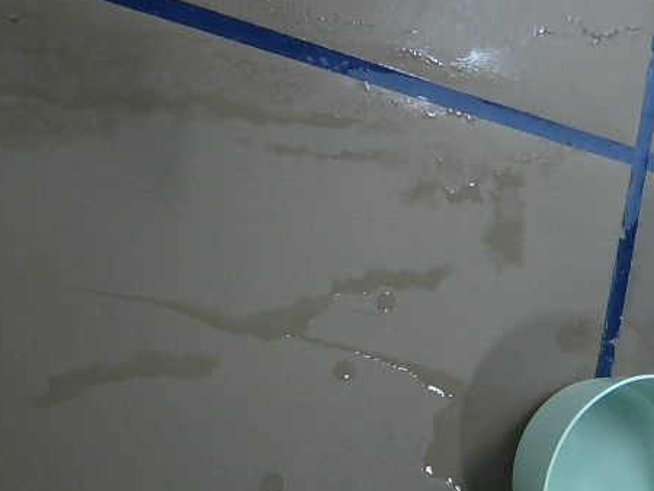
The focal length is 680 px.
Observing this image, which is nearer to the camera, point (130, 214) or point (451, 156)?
point (130, 214)

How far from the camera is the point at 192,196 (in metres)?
0.299

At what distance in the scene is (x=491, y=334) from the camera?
34.2 centimetres

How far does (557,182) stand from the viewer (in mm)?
350

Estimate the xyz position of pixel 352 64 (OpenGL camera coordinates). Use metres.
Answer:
(0.012, 0.086, -0.318)

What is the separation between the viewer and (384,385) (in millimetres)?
326

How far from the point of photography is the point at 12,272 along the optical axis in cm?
28.1

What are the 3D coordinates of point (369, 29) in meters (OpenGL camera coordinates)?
(0.021, 0.104, -0.320)

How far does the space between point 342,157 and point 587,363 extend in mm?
174

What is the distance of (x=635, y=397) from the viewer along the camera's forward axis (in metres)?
0.349

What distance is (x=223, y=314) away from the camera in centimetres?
30.4

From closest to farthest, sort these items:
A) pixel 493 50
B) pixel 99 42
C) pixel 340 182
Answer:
pixel 99 42 < pixel 340 182 < pixel 493 50

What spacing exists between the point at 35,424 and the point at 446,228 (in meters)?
0.201

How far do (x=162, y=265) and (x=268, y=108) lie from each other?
84 millimetres

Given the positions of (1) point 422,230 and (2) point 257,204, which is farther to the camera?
(1) point 422,230

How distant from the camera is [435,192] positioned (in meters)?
0.331

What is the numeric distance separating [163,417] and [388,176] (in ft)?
0.488

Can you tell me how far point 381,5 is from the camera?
32.1cm

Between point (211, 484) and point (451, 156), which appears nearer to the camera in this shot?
point (211, 484)

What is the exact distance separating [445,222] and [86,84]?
17.5 cm

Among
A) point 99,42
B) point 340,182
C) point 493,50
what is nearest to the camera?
point 99,42

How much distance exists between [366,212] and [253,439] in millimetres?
115

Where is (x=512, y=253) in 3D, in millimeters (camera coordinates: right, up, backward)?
(95, -4, -344)
